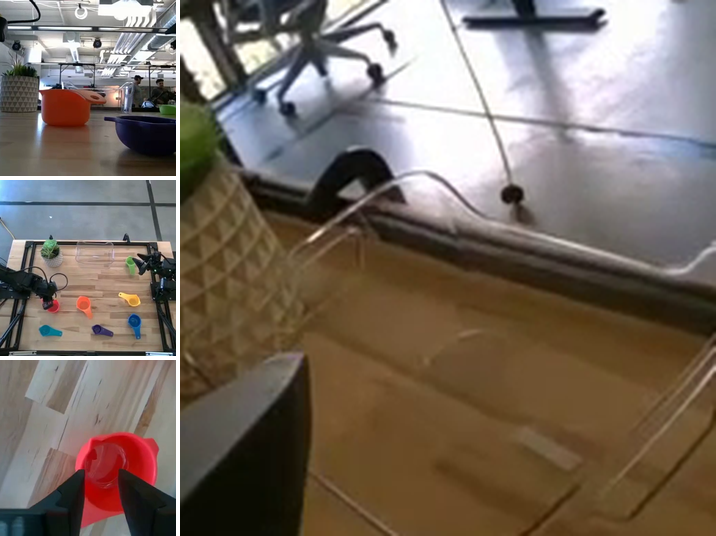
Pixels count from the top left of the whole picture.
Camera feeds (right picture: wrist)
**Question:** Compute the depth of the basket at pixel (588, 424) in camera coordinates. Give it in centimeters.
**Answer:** About 45.6 cm

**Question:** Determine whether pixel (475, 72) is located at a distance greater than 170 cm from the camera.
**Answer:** Yes

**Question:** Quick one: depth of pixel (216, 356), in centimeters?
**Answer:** About 59.6 cm

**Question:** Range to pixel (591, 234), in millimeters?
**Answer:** About 2242 mm

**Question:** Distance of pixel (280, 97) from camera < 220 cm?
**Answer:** No

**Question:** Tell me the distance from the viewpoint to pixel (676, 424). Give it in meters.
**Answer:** About 0.434 m

